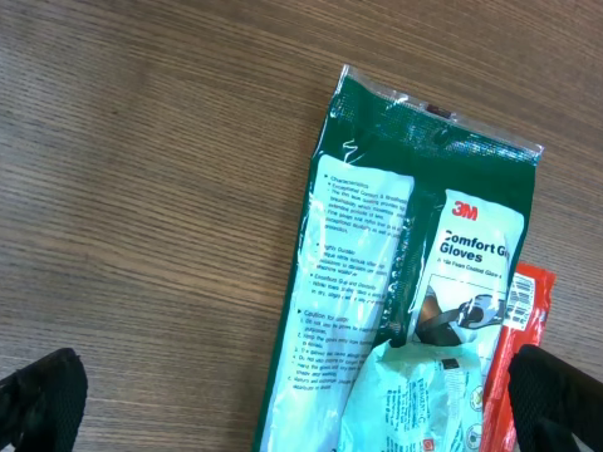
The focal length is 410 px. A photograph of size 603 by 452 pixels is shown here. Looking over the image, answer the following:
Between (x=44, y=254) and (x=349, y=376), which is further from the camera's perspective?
(x=349, y=376)

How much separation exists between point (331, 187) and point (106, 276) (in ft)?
0.372

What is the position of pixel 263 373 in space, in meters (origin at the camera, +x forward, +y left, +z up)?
(0.207, 0.020, -0.075)

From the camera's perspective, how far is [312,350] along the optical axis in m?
0.195

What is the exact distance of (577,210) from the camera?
25.9cm

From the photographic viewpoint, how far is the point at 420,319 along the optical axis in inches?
8.56

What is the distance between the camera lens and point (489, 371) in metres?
0.228

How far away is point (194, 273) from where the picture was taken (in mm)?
197

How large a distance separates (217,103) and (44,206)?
0.091m

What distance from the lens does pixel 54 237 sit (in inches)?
7.11

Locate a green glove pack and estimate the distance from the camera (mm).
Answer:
(400, 276), 211 mm

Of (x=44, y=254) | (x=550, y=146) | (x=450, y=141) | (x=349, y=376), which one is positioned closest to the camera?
(x=44, y=254)

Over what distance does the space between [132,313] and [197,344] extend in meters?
0.034

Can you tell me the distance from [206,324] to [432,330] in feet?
0.388

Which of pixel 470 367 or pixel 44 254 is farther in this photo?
pixel 470 367

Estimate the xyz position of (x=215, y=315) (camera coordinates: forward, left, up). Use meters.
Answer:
(0.200, 0.042, -0.044)

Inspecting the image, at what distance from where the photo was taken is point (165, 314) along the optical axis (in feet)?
0.636

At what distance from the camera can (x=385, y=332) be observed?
210 mm
